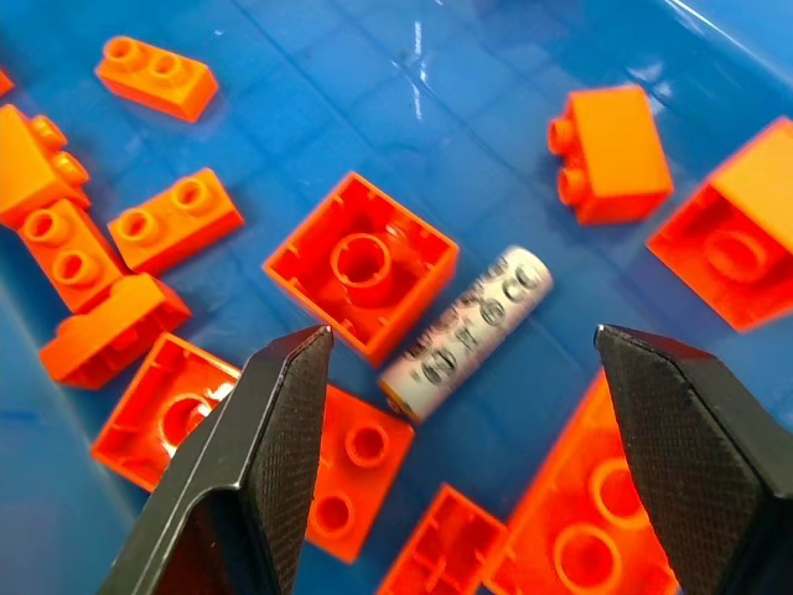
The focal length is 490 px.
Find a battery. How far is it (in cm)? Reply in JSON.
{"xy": [416, 383], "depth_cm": 12.2}
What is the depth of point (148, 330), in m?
0.137
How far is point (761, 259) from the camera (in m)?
0.120
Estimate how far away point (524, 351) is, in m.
0.137
